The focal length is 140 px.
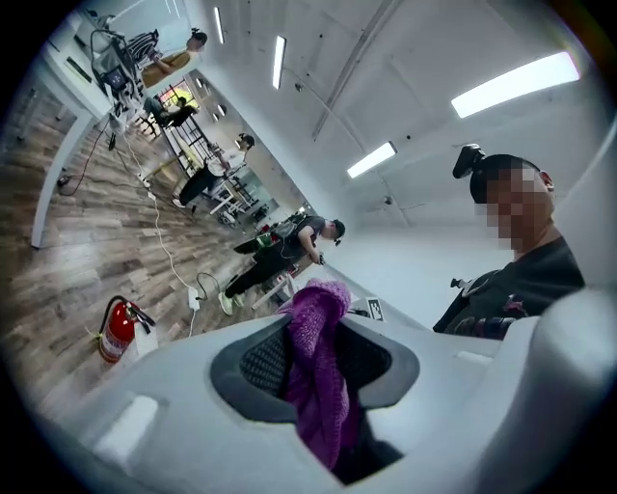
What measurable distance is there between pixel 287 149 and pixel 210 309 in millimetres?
3867

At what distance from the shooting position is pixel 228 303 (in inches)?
58.80

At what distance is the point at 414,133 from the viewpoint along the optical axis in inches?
60.42

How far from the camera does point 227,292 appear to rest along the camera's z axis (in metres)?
1.530

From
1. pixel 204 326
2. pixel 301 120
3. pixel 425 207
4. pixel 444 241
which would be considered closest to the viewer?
pixel 204 326

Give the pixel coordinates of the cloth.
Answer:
(322,404)

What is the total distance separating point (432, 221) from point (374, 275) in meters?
1.411

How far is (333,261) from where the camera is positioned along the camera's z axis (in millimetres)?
3349

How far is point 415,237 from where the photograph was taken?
217.4cm

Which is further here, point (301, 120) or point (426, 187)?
point (301, 120)

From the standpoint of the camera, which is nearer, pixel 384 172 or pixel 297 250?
pixel 297 250

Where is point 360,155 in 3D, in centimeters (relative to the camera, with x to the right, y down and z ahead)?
(102.9, -182.0, 266.5)

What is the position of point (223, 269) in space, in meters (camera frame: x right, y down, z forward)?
(-1.286, 0.379, 1.972)

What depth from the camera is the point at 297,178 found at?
139.83 inches

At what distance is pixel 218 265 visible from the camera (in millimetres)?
1918

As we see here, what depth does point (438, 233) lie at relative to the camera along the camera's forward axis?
1869 mm

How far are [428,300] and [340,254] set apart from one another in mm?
2273

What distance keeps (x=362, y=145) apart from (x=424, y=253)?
2265 mm
